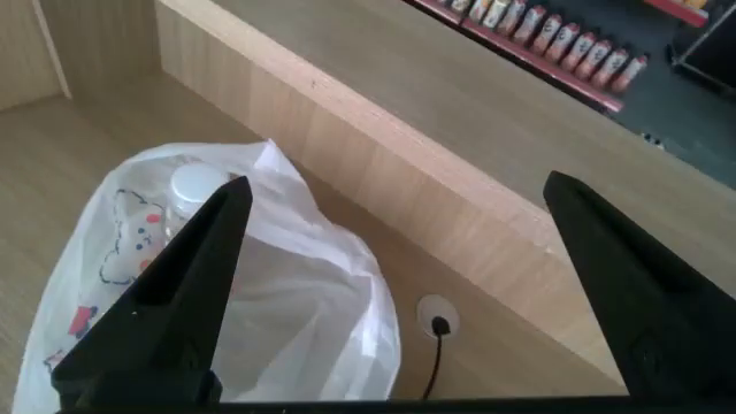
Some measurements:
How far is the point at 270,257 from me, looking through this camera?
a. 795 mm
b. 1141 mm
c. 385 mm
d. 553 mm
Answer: c. 385 mm
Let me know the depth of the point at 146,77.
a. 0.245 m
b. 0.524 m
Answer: b. 0.524 m
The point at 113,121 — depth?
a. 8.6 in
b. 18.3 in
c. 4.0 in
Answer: b. 18.3 in
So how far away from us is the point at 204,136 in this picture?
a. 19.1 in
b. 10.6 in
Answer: a. 19.1 in
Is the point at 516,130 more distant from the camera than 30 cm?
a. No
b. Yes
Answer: a. No
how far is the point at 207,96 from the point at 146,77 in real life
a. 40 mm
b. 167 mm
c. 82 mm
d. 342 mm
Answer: c. 82 mm
